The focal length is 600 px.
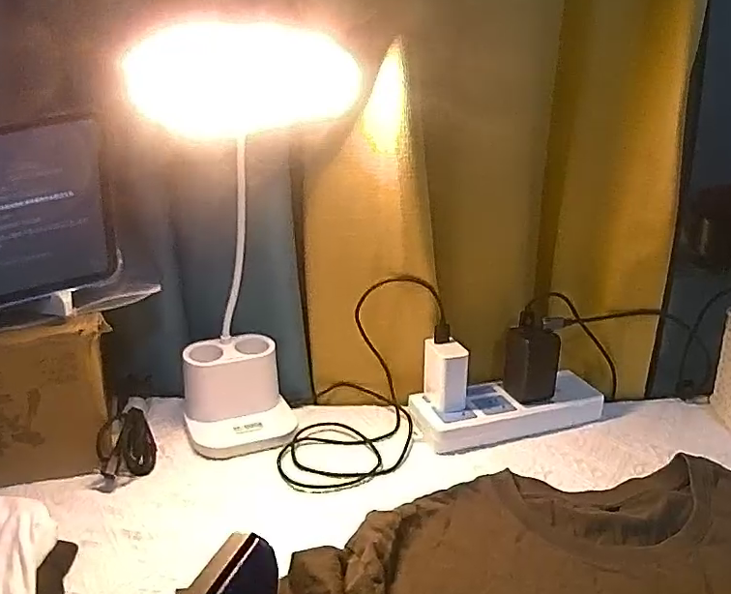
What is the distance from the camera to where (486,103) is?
48.5cm

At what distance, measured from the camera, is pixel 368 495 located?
455 mm

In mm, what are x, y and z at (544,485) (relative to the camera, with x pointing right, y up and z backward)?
(142, -153, -448)

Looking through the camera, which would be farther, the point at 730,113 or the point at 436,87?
the point at 730,113

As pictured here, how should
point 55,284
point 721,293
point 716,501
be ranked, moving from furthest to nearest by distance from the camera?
1. point 721,293
2. point 55,284
3. point 716,501

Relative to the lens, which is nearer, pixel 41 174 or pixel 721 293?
pixel 41 174

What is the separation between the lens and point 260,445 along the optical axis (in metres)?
0.52

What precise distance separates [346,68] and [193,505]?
1.160 ft

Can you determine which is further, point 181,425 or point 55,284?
point 181,425

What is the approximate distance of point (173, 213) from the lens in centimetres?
52.0

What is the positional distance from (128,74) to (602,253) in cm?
45.1

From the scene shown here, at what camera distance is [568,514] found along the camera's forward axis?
0.41 m

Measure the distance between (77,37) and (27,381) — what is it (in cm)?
29.5

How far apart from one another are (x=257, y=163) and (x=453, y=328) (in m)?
0.24

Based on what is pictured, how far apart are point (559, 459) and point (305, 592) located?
27.4 cm

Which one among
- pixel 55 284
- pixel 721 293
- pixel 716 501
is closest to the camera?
pixel 716 501

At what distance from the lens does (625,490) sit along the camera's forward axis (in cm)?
43.2

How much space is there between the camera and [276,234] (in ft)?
1.72

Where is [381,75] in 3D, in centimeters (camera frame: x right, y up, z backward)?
(0.5, 17.2, -44.4)

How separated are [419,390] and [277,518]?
214mm

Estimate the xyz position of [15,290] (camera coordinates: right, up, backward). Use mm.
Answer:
(-297, 15, -435)

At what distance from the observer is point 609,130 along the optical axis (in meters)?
0.48

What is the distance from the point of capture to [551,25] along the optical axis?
47.5cm
